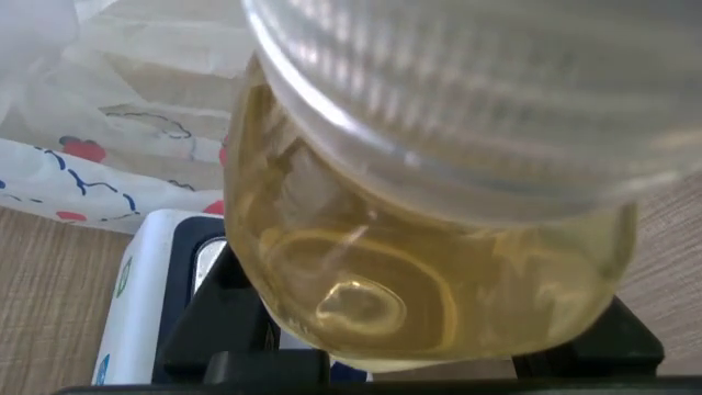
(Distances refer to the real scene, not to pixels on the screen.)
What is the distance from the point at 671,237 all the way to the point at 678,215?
15 millimetres

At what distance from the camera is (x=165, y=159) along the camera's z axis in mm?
279

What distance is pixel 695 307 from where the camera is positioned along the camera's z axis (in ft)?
0.734

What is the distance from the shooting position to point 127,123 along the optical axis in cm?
28.1

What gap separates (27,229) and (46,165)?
61 mm

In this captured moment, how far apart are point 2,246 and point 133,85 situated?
158 millimetres

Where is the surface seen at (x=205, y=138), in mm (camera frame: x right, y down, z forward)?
(-123, -47, 304)

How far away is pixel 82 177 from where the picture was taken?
0.596 ft

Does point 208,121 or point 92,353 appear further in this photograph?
point 208,121

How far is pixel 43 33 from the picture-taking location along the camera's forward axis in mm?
229

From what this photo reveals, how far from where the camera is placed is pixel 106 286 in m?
0.209

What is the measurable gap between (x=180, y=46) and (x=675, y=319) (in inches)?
16.81

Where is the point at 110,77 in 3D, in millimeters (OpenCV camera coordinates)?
(-191, -93, 282)

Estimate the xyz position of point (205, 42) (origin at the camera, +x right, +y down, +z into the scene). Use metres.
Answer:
(-0.129, -0.137, 0.320)

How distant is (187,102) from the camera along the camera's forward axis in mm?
320

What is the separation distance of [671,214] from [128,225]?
0.344 meters

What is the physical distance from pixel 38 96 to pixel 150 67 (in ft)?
0.279

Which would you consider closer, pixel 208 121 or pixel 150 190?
pixel 150 190

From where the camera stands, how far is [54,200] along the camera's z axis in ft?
0.611

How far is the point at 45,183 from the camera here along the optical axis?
0.180 metres
